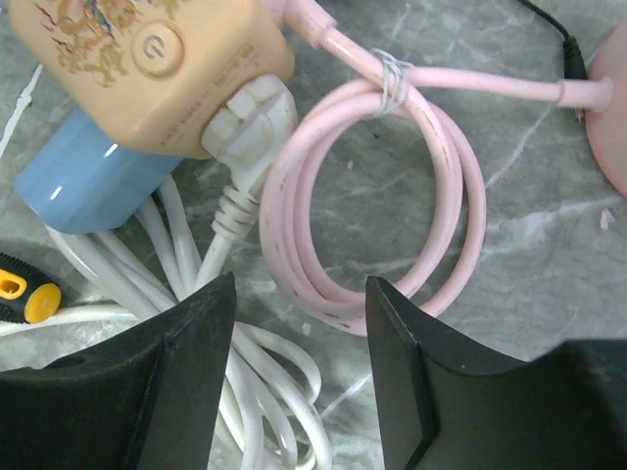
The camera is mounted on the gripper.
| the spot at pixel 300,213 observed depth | 0.15 m |
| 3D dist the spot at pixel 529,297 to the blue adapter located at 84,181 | 0.18 m |
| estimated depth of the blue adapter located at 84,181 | 0.14 m |
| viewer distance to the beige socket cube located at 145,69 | 0.11 m |
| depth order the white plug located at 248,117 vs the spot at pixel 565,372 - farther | the white plug located at 248,117 |
